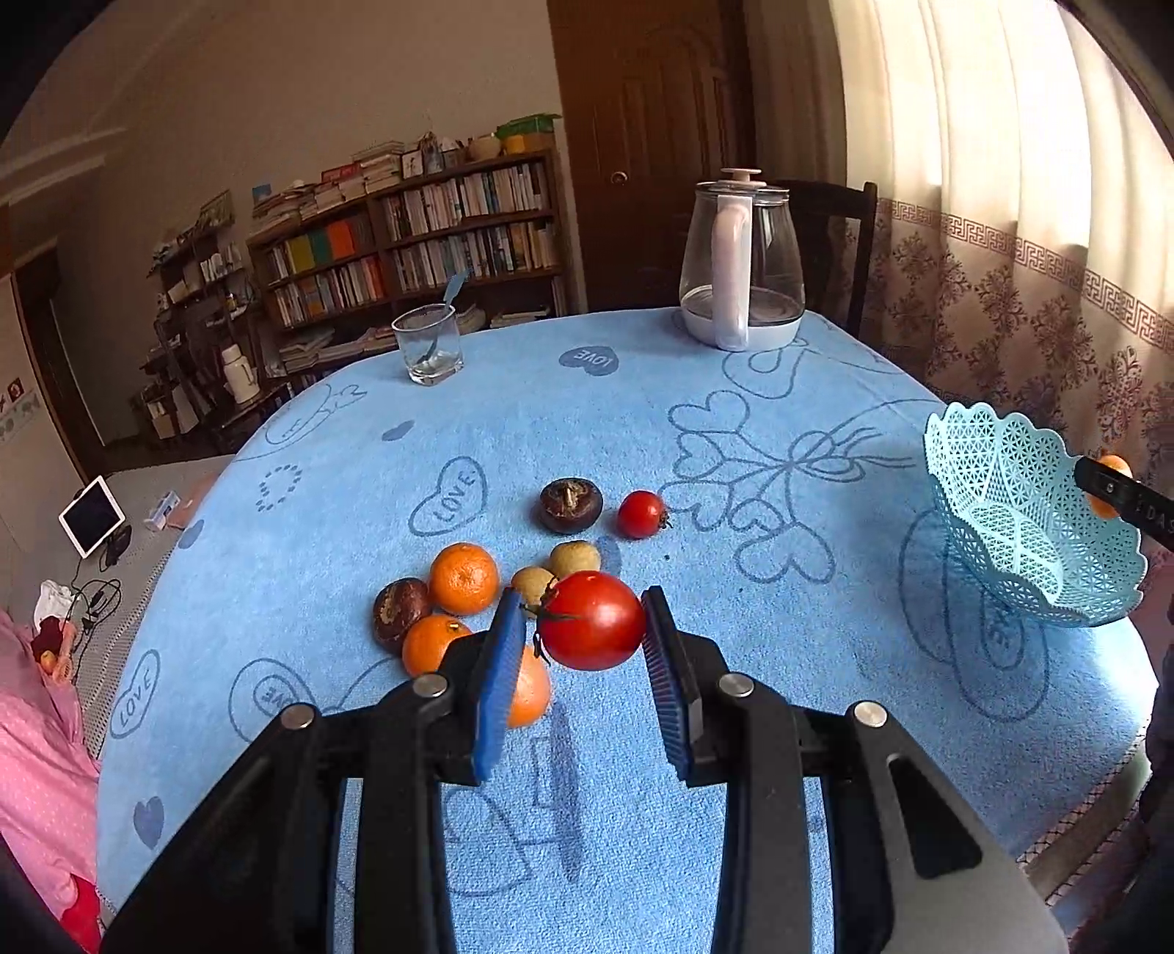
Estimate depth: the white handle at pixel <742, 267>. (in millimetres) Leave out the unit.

404

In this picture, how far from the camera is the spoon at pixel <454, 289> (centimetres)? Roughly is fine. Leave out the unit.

42

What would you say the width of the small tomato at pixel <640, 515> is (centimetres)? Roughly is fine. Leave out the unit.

3

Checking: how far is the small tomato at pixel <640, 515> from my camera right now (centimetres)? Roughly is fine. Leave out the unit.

27

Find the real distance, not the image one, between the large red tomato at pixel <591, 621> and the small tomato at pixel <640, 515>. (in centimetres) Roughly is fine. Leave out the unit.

16

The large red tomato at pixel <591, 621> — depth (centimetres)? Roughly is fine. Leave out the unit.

11

